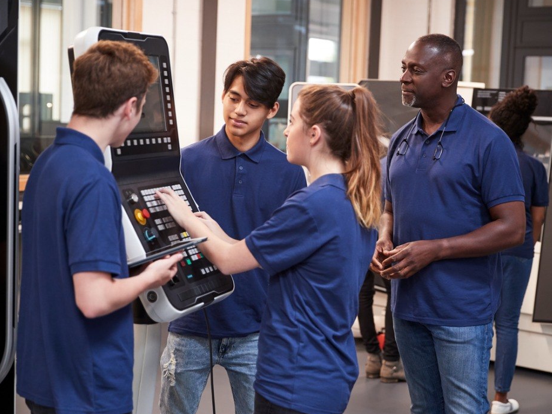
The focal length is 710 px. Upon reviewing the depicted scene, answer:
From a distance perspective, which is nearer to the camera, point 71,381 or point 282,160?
point 71,381

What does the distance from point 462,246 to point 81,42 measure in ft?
3.68

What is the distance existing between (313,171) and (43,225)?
622 millimetres

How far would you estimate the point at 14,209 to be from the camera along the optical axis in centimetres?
170

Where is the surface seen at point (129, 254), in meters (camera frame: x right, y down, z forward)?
(-0.31, 0.10, 1.49)

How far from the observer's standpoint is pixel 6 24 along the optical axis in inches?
67.9

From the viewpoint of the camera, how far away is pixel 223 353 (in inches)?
78.8

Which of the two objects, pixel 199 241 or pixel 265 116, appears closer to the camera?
pixel 199 241

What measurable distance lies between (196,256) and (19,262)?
2.56 meters

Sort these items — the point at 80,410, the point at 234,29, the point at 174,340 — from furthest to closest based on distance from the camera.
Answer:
the point at 234,29, the point at 174,340, the point at 80,410

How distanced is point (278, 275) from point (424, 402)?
0.80 metres

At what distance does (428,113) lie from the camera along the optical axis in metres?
2.09

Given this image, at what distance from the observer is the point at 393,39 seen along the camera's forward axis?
638cm

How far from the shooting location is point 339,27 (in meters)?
6.48

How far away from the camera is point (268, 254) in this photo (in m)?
1.53

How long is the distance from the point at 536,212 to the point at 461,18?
3.14m

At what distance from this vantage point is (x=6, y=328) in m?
1.70

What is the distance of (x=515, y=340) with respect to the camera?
11.7ft

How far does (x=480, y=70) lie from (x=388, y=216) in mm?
4422

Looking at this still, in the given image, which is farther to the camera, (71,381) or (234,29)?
(234,29)

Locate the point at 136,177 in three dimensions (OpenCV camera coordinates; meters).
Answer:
(-0.32, -0.07, 1.63)

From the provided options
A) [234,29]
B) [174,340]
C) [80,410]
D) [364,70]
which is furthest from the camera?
[364,70]

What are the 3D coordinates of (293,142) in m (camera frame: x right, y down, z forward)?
(0.04, -0.15, 1.62)
